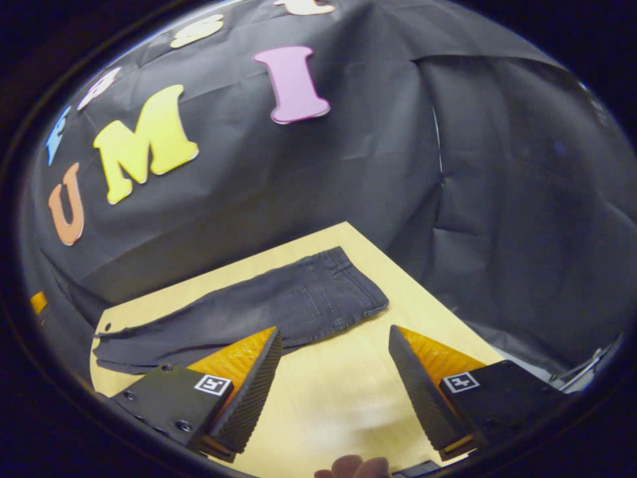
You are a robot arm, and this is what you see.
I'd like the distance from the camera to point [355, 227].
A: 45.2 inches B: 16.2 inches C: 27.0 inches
C

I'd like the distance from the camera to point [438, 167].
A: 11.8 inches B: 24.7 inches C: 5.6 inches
B

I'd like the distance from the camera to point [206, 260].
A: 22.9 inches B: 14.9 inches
A

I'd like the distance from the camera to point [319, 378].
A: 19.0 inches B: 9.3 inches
B

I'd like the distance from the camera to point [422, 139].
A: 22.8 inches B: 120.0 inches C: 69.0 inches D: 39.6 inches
A

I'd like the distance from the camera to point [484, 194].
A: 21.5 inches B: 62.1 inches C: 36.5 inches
A

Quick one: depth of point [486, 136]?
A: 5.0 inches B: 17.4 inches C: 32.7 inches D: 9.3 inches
B

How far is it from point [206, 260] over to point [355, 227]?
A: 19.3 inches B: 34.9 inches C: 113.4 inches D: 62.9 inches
A

